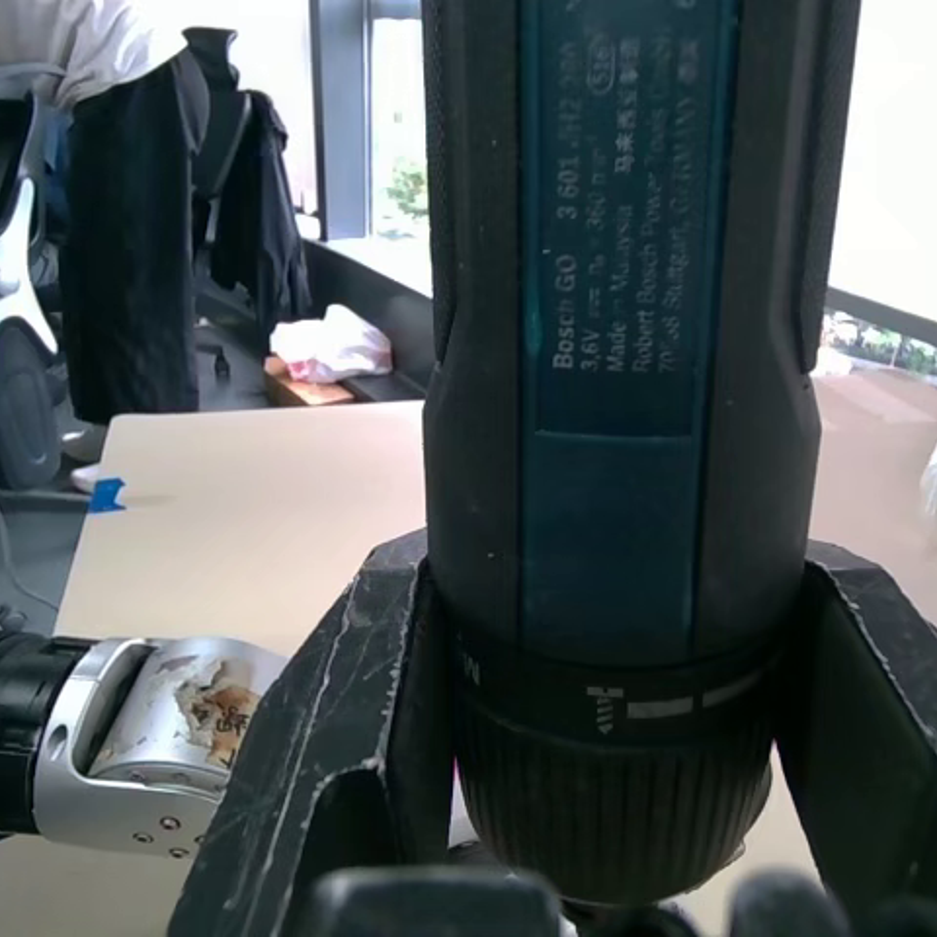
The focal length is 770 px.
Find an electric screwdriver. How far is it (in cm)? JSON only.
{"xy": [635, 155], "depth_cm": 5.8}
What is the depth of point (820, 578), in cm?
7.7
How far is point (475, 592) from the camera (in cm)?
7.1
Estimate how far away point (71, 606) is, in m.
0.377
